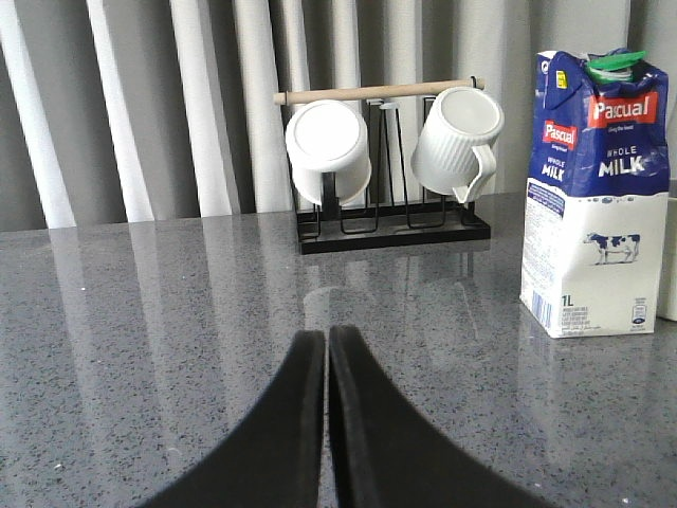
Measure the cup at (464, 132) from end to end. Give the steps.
Real size: about 11.7 cm
Opposite edges: (440, 193), (482, 91)
Apparent size = sqrt((482 - 440)^2 + (193 - 91)^2) = 110 px
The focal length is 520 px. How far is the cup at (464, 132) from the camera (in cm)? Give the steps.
Distance from the camera = focal length * real size / apparent size = 520 * 11.7 / 110 = 55.3 cm
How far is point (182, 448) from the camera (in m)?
0.297
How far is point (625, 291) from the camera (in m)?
0.363
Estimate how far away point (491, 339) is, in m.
0.388
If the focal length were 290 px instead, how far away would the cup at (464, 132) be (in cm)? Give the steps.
Distance from the camera = focal length * real size / apparent size = 290 * 11.7 / 110 = 30.8 cm
